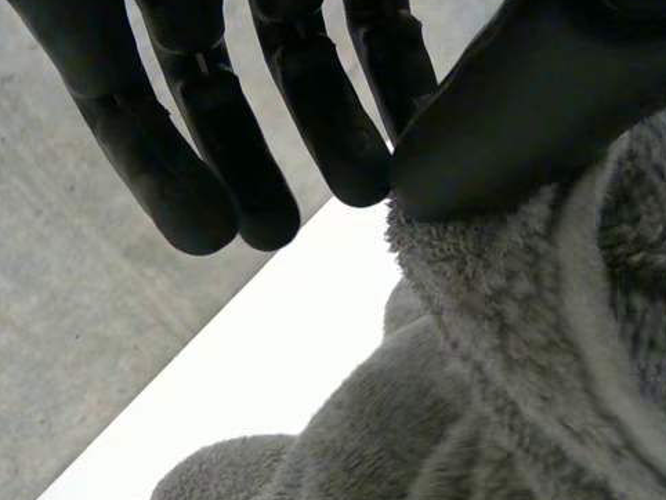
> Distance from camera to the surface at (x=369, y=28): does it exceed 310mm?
No.
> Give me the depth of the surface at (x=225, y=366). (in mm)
482mm.
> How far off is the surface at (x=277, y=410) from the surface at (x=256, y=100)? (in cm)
44cm.
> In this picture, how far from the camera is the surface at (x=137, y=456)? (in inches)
18in.
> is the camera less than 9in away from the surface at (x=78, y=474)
No.
